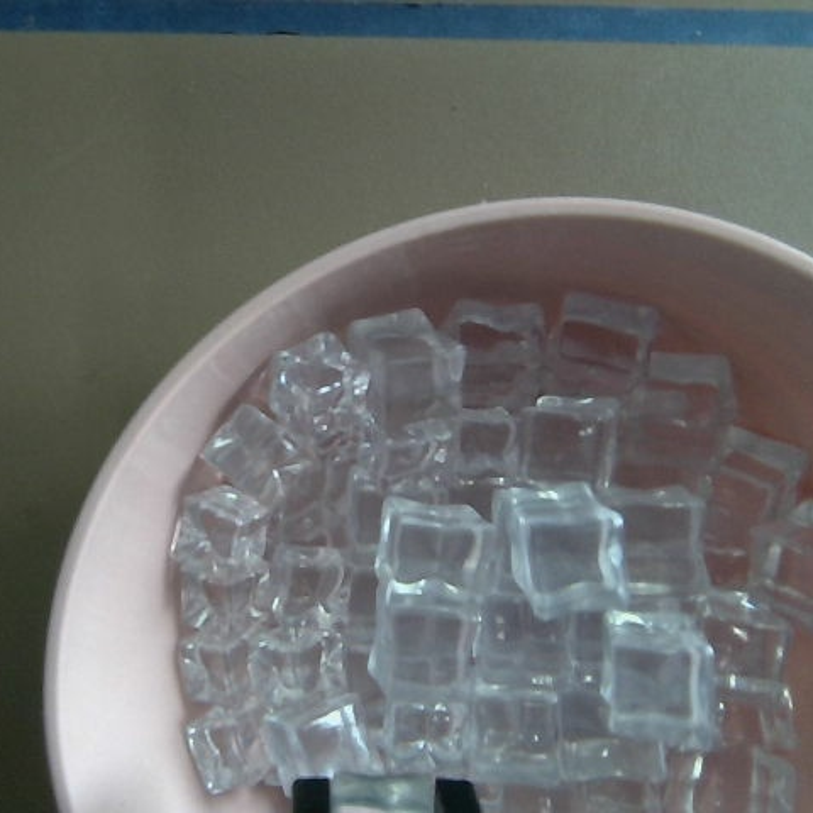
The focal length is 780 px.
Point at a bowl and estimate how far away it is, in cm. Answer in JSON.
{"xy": [741, 295], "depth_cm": 16.4}
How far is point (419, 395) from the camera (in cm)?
19.5
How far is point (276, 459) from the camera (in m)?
0.20
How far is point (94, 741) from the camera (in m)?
0.17
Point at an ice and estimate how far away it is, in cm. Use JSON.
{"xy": [805, 551], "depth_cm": 19.0}
